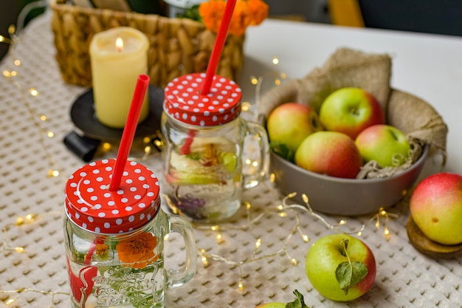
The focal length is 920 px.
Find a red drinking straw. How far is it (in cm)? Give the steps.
Pixel: (128, 131)
Endpoints: (112, 190), (145, 74)
Span in pixels = √((145 − 112)² + (190 − 74)²) = 121 px
Actual span ≈ 10.2 cm
Depth = focal length × actual span ÷ span in pixels = 920 × 10.2 ÷ 121 = 77.6 cm
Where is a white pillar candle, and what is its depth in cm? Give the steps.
Pixel: (117, 73)
Endpoints: (113, 127), (121, 26)
Span in pixels = √((121 − 113)² + (127 − 26)²) = 101 px
Actual span ≈ 11.1 cm
Depth = focal length × actual span ÷ span in pixels = 920 × 11.1 ÷ 101 = 101.1 cm
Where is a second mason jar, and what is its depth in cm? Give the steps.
Pixel: (209, 148)
Endpoints: (201, 73), (216, 219)
Span in pixels = √((216 − 201)² + (219 − 73)²) = 147 px
Actual span ≈ 14.8 cm
Depth = focal length × actual span ÷ span in pixels = 920 × 14.8 ÷ 147 = 92.6 cm
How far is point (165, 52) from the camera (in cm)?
109.4
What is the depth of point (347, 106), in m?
1.01
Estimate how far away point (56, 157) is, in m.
1.02
